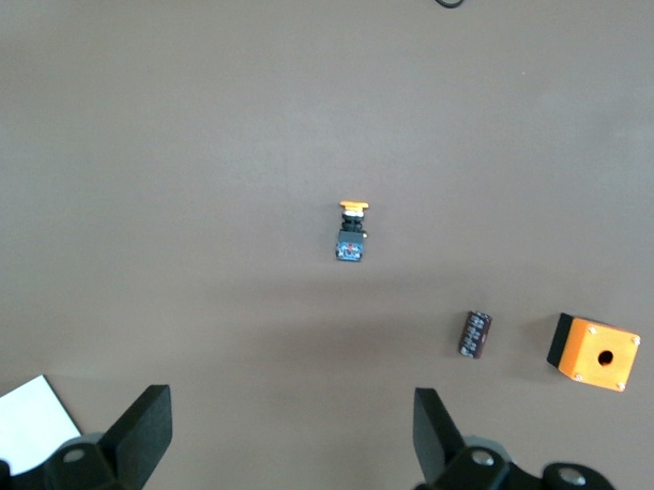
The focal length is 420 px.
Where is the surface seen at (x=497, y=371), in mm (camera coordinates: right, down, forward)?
(248, 185, 602)

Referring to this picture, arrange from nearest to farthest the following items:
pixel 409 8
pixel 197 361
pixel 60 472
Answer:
pixel 60 472 → pixel 409 8 → pixel 197 361

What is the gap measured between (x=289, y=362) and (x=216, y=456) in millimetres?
185

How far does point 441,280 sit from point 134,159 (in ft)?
1.523

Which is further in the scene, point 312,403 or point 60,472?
point 312,403

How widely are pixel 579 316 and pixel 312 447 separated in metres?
0.435

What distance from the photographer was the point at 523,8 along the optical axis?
553mm

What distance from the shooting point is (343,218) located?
56.5cm

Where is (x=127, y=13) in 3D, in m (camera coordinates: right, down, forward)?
(-0.270, -0.314, 0.555)

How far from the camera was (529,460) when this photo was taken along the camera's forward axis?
2.015 feet

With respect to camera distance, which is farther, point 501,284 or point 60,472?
point 501,284

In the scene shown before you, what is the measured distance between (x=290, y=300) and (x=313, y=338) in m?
0.065

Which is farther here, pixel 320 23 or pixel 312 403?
pixel 312 403

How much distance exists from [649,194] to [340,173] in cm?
43.1

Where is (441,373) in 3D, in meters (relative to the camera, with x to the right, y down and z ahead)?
(0.167, 0.188, 0.602)

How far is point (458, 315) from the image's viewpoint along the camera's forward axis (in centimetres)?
59.4

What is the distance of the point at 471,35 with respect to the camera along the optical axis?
0.557m

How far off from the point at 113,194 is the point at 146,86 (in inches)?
6.15

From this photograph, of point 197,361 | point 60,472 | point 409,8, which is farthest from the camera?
point 197,361

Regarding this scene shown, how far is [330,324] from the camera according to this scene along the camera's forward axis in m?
0.596

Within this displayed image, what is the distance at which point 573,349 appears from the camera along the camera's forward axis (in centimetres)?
54.8

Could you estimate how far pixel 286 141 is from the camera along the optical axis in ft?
1.875

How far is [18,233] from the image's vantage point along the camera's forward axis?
0.585m
